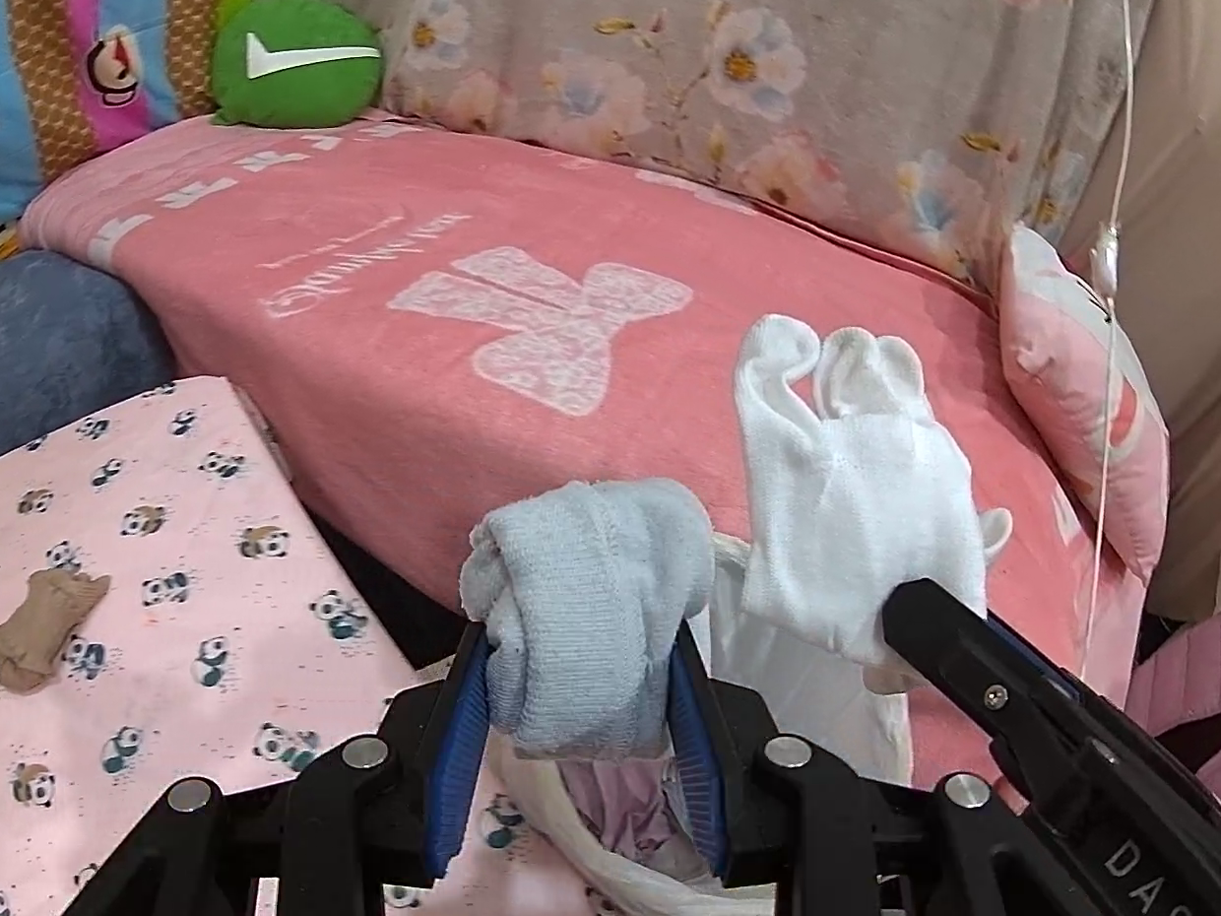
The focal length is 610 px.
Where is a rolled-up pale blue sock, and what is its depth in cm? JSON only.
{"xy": [580, 578], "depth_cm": 10.3}
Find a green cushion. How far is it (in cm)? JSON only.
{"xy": [269, 81], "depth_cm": 83.4}
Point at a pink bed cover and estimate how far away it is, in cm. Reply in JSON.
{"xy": [460, 325], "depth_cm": 48.3}
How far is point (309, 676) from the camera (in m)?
0.302
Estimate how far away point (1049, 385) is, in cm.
47.7
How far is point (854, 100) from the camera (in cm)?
67.6
